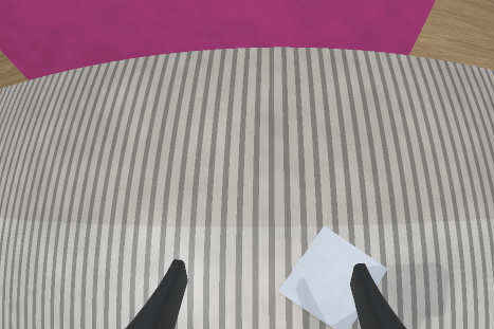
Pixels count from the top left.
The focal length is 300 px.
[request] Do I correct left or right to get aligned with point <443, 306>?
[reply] right
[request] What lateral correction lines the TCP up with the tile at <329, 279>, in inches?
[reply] right by 1.9
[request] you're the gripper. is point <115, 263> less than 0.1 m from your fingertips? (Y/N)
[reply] N
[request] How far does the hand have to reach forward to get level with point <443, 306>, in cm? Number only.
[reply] 8.4
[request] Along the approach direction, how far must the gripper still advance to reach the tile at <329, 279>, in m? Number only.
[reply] 0.106
